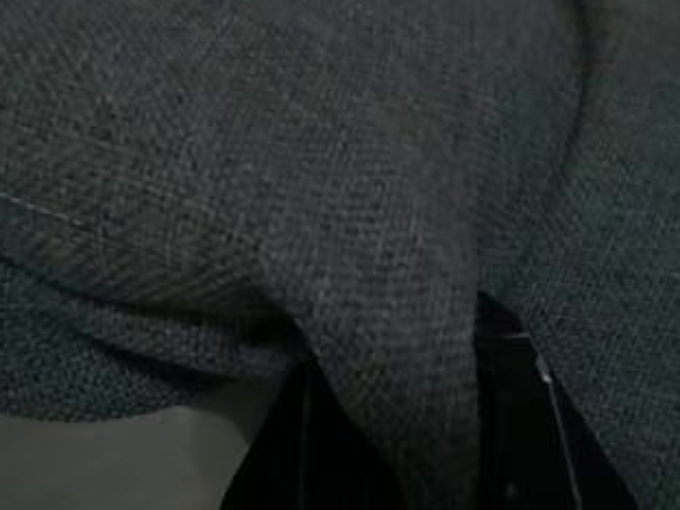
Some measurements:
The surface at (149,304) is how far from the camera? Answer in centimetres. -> 8.1 centimetres
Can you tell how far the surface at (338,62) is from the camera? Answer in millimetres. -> 91 millimetres
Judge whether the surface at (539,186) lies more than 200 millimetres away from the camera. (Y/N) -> N
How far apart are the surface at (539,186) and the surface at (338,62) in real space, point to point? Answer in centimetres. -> 3.7 centimetres
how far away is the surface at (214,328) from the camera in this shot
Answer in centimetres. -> 8.4 centimetres
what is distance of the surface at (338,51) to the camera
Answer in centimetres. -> 9.3 centimetres
